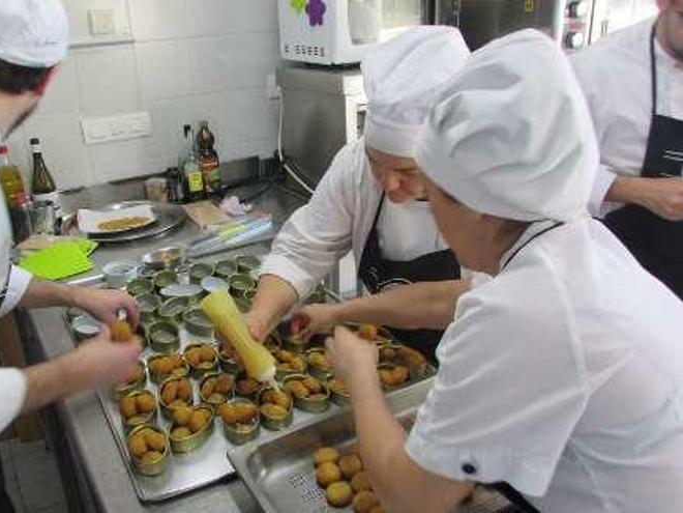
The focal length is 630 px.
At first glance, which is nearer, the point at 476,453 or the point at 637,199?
the point at 476,453

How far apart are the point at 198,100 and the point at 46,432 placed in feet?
4.17

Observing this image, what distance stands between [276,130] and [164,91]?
17.7 inches

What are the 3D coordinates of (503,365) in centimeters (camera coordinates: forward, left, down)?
(66, -17, 11)

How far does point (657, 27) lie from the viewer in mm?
1436

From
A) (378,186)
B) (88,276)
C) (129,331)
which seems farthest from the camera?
(88,276)

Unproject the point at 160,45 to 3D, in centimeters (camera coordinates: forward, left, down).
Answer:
(208, 61, -71)

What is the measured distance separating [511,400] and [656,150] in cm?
102

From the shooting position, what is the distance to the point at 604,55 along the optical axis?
1.48 meters

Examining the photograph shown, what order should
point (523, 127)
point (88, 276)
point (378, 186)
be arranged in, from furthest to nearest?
point (88, 276)
point (378, 186)
point (523, 127)

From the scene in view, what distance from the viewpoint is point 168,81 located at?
2.13m

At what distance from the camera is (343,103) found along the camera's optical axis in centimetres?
188

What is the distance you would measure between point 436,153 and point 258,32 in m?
1.71

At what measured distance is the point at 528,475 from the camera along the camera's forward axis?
2.22ft

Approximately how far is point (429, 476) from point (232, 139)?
181 cm

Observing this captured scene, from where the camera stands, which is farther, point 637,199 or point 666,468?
point 637,199

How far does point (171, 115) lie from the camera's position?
218 cm

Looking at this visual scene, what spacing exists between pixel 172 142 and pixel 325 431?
150 centimetres

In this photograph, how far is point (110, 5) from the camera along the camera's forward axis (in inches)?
77.1

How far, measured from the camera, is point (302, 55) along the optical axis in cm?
205

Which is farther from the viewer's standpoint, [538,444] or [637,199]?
[637,199]

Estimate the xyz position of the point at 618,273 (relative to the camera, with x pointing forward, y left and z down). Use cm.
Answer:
(72, -31, 2)

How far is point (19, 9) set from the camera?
95cm
